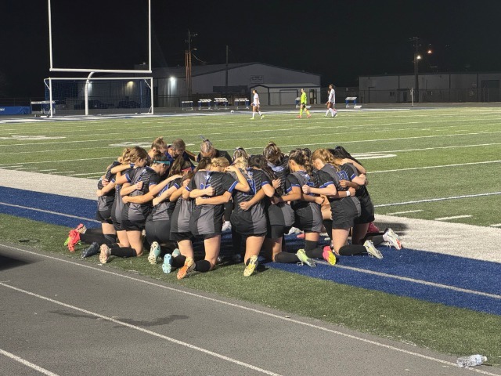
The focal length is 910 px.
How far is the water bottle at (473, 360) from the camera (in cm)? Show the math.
Endpoints: (456, 364), (487, 358)
Real span ≈ 20.1 cm
Span in pixels = sqrt((487 - 456)^2 + (364 - 358)^2) = 32 px
Depth = focal length * real span / span in pixels = 910 * 20.1 / 32 = 571.6 cm
